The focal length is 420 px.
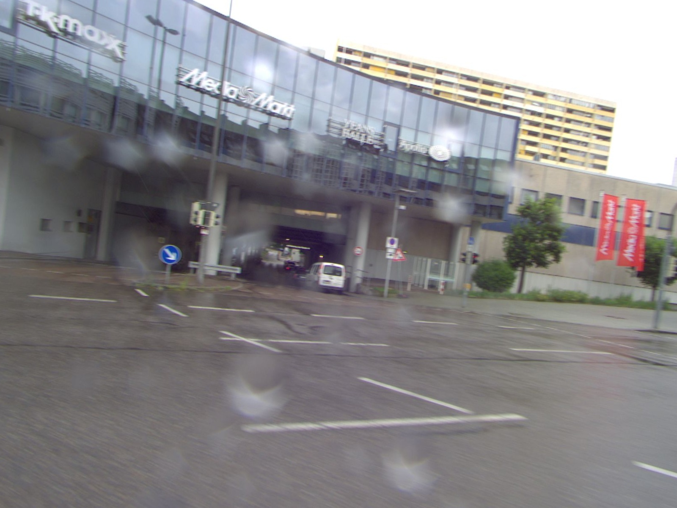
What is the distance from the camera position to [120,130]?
1897 cm

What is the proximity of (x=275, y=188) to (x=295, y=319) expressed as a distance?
19.5 m

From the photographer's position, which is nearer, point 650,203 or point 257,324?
point 257,324

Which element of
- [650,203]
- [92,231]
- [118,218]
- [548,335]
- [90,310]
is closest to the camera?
[90,310]

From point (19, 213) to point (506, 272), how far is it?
28977 millimetres

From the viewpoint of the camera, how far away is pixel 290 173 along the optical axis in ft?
77.7

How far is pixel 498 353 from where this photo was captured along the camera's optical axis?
8.22 meters

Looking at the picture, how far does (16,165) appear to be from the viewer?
2107cm

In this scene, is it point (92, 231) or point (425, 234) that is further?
point (425, 234)

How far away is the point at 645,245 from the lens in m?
34.3

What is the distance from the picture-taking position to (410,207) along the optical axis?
27869 millimetres

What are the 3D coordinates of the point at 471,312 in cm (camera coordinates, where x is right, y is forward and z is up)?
(604, 1860, -254)

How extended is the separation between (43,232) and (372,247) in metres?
22.2

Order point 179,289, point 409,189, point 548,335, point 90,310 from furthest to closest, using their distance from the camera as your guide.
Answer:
1. point 409,189
2. point 179,289
3. point 548,335
4. point 90,310

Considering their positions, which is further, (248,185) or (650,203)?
(650,203)

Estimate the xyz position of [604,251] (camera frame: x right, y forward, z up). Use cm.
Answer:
(1972, 3032, 20)

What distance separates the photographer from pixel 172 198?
108 ft

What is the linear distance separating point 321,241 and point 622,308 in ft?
90.2

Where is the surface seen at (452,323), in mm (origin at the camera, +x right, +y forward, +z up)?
(3507, 12628, -2050)

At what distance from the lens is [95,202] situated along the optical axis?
98.5 ft

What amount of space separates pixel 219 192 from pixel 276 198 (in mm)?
9216

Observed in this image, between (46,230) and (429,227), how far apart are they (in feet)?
88.4

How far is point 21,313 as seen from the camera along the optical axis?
6.98 m
